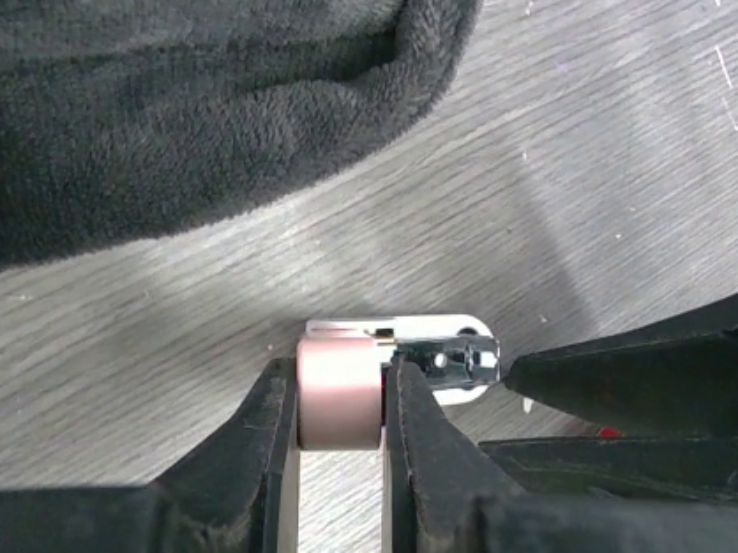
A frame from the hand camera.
Q: distance between the spot at pixel 67,384 and the spot at pixel 572,396 (mm)? No need to be exact. Number only. Answer: 151
Q: distance between the spot at pixel 159,419 and the spot at pixel 297,105 (mm)? No need to be exact. Number only. Answer: 94
Q: distance between the spot at pixel 491,267 and the spot at pixel 486,447 (mm)? No need to be exact. Number only. Answer: 59
Which is farther away in this picture, the spot at pixel 159,419 or the spot at pixel 572,396? Answer: spot at pixel 572,396
